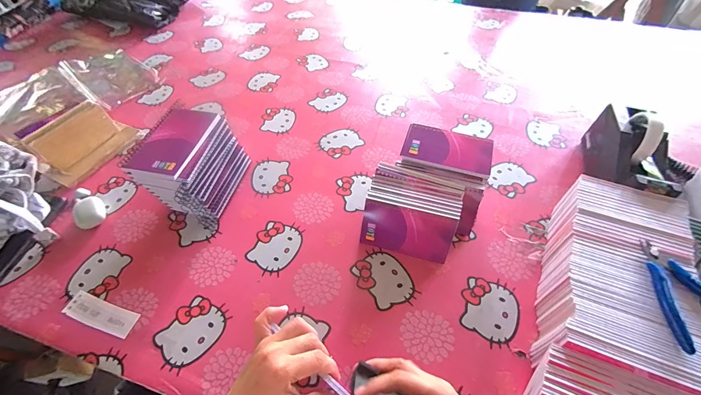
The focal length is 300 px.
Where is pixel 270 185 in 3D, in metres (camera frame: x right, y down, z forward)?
(-0.143, -0.022, 0.536)

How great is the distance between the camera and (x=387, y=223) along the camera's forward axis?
43.7 centimetres

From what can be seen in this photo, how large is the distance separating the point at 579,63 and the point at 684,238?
596mm

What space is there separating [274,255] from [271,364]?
203 mm

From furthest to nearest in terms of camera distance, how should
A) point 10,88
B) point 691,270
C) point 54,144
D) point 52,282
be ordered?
1. point 10,88
2. point 54,144
3. point 52,282
4. point 691,270

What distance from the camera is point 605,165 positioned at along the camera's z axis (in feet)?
1.593

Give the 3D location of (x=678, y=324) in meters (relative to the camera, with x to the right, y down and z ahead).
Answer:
(0.338, 0.130, 0.308)

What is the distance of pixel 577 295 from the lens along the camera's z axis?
0.337m

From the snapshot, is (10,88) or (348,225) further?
(10,88)

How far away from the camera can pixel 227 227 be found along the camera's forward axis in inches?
19.06

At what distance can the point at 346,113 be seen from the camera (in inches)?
25.72

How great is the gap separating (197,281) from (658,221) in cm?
63.0

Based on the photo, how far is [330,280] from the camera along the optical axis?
433 millimetres

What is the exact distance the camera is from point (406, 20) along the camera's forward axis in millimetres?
925

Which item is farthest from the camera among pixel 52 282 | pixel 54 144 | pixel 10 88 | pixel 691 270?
pixel 10 88

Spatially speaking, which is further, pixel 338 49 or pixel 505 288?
pixel 338 49

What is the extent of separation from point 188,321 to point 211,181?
0.202 m

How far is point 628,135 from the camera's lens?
1.551ft

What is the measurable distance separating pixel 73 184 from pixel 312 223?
441 millimetres

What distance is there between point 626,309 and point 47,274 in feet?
2.485

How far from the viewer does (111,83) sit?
73.9cm

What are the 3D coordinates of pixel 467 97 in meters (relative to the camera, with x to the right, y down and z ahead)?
(0.266, -0.227, 0.683)

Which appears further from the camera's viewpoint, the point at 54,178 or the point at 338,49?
the point at 338,49
